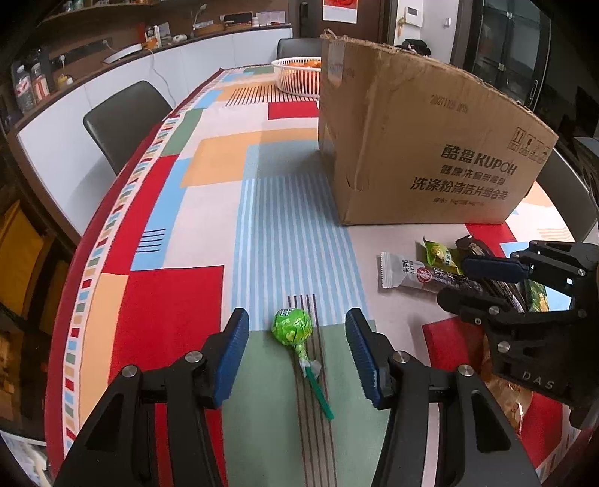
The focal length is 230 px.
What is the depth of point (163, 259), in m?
0.186
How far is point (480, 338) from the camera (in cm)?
13.9
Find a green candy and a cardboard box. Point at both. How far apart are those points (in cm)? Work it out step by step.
Green candy: pixel (292, 325), depth: about 13.1 cm
Cardboard box: pixel (419, 142), depth: about 12.7 cm
Difference across the image: about 14.5 cm
Depth difference = 13.1 - 12.7 = 0.4 cm
Distance = sqrt(difference across the image^2 + depth difference^2) = sqrt(14.5^2 + 0.4^2) = 14.5 cm
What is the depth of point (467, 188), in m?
0.160
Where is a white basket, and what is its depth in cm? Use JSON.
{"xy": [294, 80], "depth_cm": 39.8}
